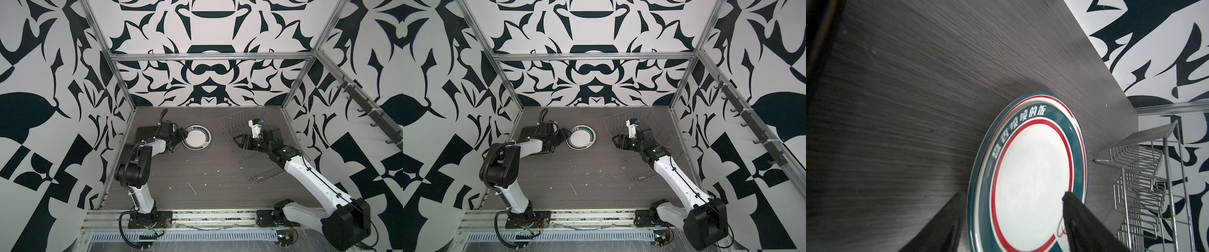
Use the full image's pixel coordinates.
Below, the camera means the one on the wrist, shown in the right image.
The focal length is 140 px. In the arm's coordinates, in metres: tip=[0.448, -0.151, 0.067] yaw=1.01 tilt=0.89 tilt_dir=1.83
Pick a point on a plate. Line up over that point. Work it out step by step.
Plate: pixel (1033, 170)
Spot straight below the gripper: (988, 190)
Gap right in the image: about 0.066 m
Gap up in the image: about 0.005 m
Image right, in the arm's axes = (cos(yaw), sin(yaw)) = (cos(1.01), sin(1.01)) = (0.532, 0.847)
Image up, in the arm's axes = (-sin(yaw), cos(yaw)) = (-0.847, 0.532)
Move = gap right * image right + gap up * image up = 0.066 * (0.532, 0.847) + 0.005 * (-0.847, 0.532) = (0.031, 0.059) m
Goal = tip + move = (0.448, -0.151) + (0.031, 0.059) = (0.479, -0.092) m
Distance to move = sqrt(0.031^2 + 0.059^2) = 0.067 m
Lined up to begin with (within 0.02 m)? 0.067 >= 0.02, so no
